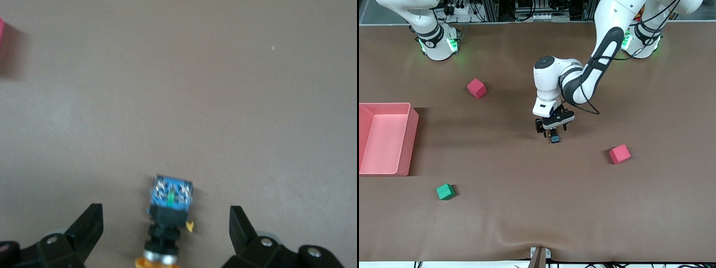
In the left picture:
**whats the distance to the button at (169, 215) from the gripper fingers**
1.1 cm.

